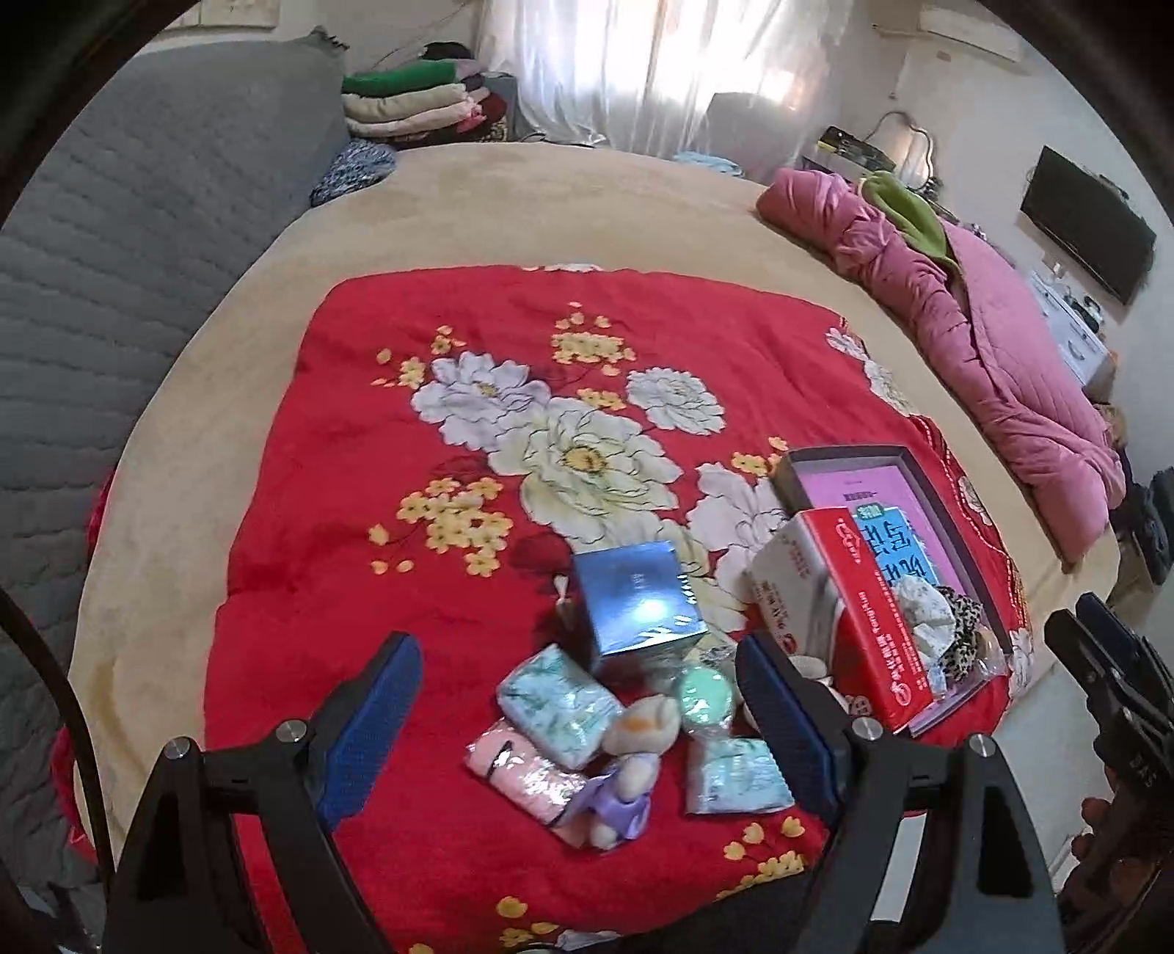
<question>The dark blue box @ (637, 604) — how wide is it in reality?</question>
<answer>~79 millimeters</answer>
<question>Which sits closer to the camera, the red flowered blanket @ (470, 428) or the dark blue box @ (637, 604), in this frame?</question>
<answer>the dark blue box</answer>
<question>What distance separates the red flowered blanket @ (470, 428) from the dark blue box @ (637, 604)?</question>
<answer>~256 millimeters</answer>
